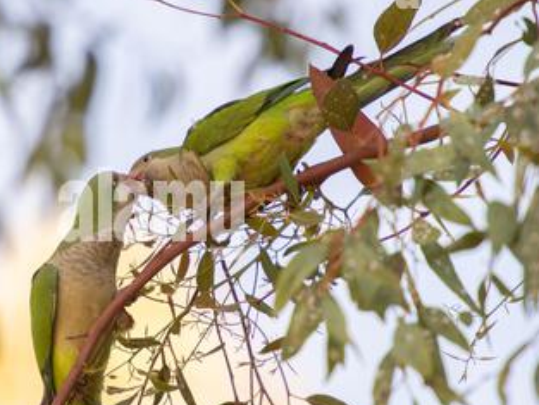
What does the monk parakeet at [276, 123] measure lengthwise (m)?
0.3 m

Check whether the monk parakeet at [276, 123] measures more than 0.033 m from side to side. (yes/no)
Yes

Give me the depth of the monk parakeet at [276, 123]. Give it in m.
1.7 m

